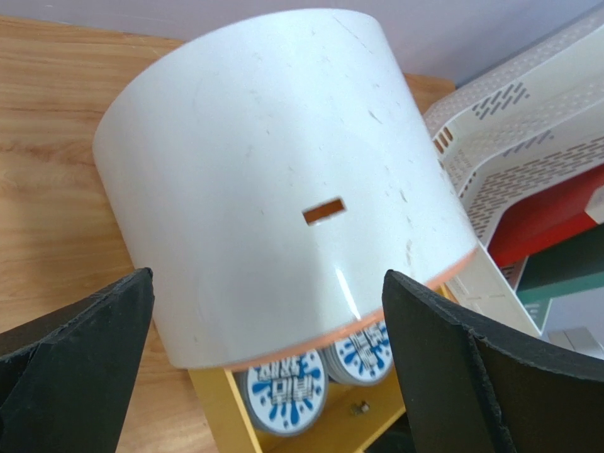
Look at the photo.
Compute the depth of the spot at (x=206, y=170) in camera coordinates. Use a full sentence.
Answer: The estimated depth of the spot at (x=206, y=170) from the camera is 208 millimetres.
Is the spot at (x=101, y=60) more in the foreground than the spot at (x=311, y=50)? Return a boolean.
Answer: False
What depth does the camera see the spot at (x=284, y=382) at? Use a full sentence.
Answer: The picture puts the spot at (x=284, y=382) at a depth of 250 millimetres.
